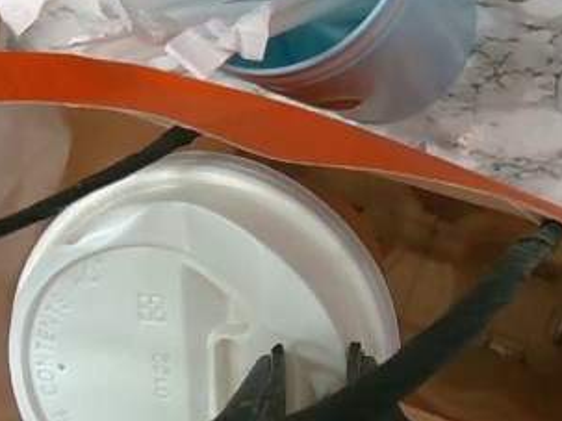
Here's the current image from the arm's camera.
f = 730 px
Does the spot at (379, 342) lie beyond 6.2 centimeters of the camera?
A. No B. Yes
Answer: B
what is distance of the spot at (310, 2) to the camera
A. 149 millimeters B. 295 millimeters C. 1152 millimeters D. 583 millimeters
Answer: B
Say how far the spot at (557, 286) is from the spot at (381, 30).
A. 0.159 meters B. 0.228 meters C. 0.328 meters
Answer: A
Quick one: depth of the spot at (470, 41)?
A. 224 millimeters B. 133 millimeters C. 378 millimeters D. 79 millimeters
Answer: C
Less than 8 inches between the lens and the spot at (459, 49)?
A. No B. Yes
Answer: A
